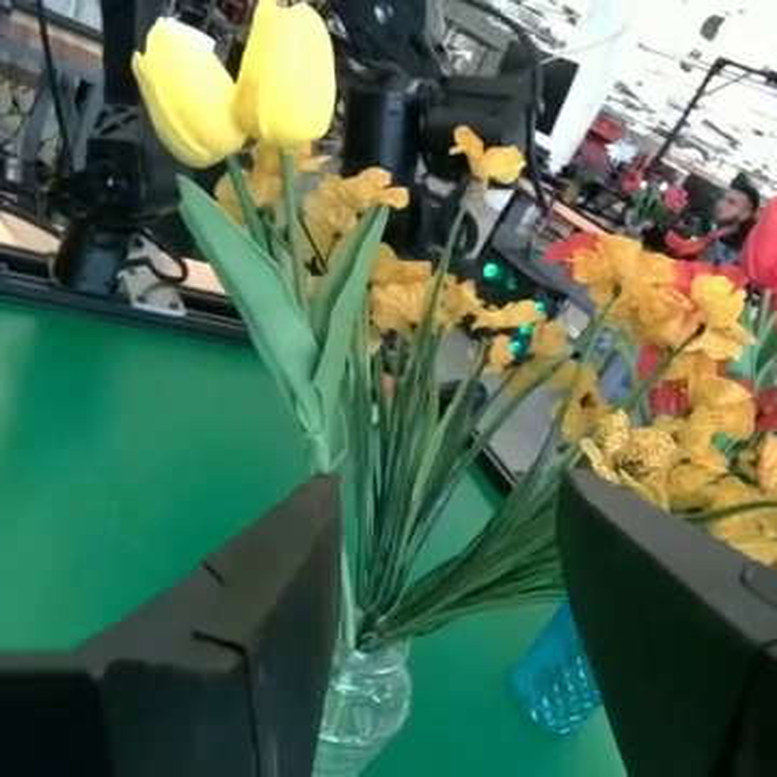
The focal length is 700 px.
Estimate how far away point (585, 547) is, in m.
0.09
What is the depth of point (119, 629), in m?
0.06
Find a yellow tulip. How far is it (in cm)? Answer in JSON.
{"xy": [180, 74], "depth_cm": 23.8}
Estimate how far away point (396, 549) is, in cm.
29.0
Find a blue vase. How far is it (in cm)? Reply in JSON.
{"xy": [549, 678], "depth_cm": 42.8}
